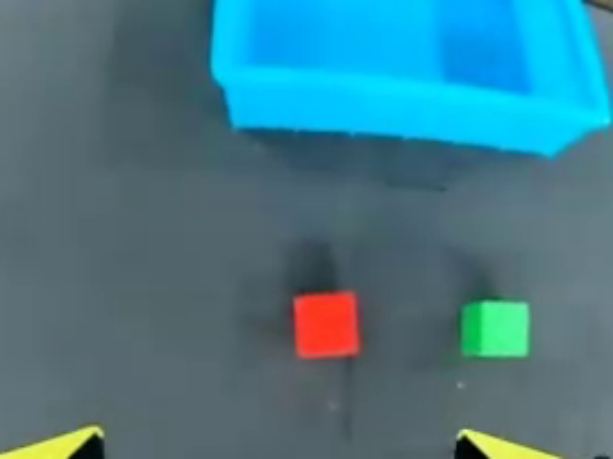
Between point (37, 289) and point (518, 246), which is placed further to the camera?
point (518, 246)

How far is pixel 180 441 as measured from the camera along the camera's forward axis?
0.806 ft

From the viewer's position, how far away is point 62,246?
26.3 centimetres

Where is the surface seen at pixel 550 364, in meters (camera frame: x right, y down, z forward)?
(0.160, 0.085, 0.274)

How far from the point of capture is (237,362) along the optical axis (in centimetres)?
25.9

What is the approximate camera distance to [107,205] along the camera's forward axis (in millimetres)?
272

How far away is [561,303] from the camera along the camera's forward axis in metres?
0.28

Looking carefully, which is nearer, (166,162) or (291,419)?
(291,419)

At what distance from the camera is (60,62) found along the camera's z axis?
292mm

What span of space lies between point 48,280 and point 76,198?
0.05m

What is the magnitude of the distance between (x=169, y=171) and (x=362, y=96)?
122 mm

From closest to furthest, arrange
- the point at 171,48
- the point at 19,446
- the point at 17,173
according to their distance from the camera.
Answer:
1. the point at 19,446
2. the point at 17,173
3. the point at 171,48

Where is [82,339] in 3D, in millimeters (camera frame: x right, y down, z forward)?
(-130, 63, 252)

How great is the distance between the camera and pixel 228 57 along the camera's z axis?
22.7 centimetres

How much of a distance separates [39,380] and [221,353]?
0.372 ft

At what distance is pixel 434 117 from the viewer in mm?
265

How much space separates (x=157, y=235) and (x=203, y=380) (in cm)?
8.8

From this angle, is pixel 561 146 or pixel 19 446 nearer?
pixel 19 446

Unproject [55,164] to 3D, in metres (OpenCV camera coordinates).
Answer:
(-0.159, -0.043, 0.274)

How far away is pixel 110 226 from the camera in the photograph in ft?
0.88

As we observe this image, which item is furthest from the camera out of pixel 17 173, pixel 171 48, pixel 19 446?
pixel 171 48

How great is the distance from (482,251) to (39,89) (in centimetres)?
31.4

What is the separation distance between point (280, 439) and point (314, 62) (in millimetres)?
236
